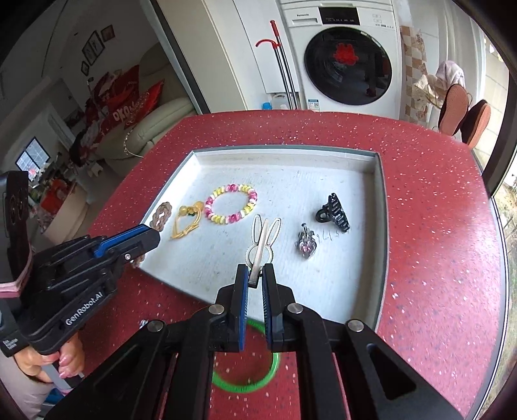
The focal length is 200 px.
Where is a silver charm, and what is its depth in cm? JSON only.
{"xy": [305, 245], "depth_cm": 19.2}
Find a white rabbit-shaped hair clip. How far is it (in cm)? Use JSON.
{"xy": [263, 235], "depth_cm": 14.4}
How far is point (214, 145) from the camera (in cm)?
37.4
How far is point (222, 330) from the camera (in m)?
0.071
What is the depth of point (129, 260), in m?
0.134
